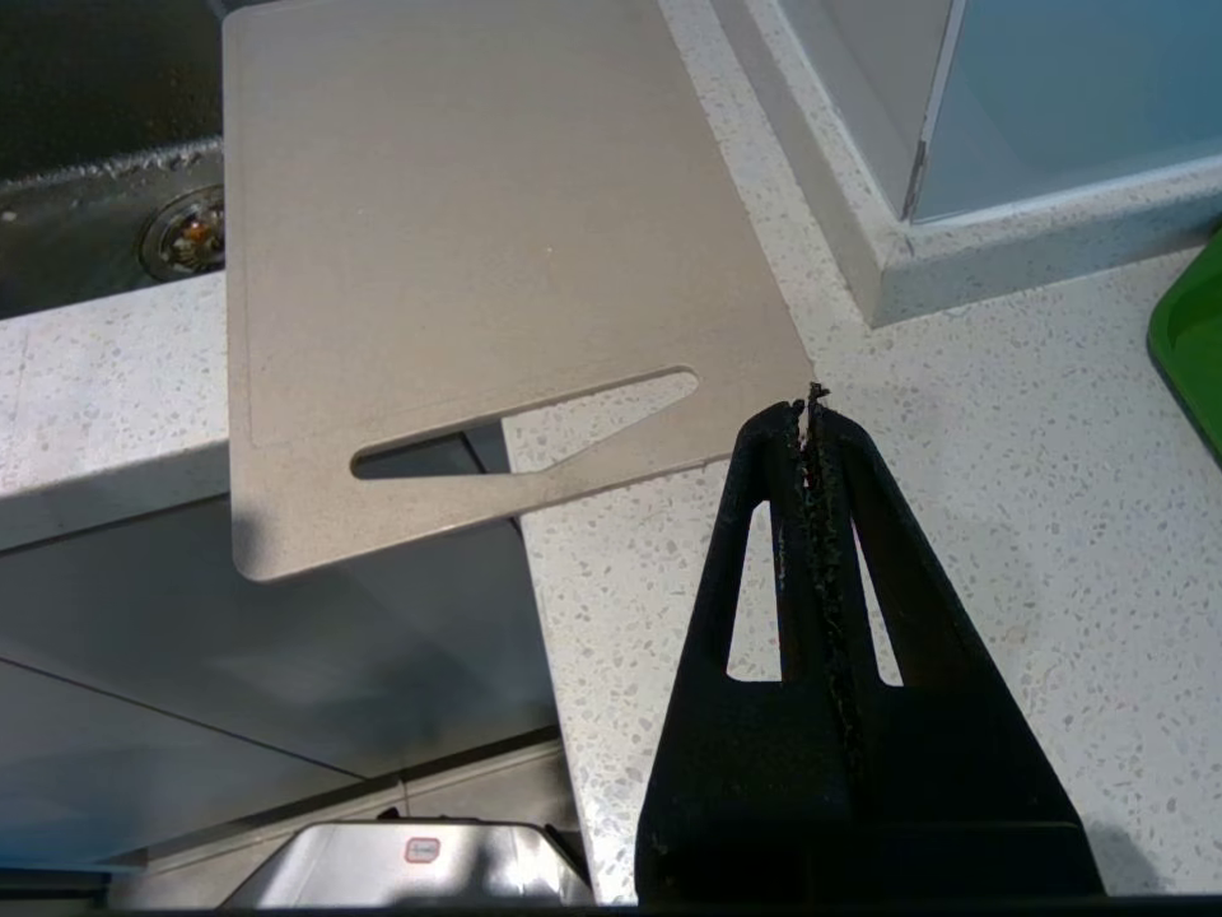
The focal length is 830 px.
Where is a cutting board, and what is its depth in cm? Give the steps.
Pixel: (497, 259)
Endpoints: (228, 290), (773, 279)
Size in pixels = sqrt((773 - 228)^2 + (290 - 279)^2) = 545 px
True size ≈ 25.5 cm
Depth = focal length * true size / size in pixels = 830 * 25.5 / 545 = 38.8 cm
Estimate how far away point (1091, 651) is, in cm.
29.9
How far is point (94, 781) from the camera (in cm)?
70.9
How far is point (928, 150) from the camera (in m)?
0.298
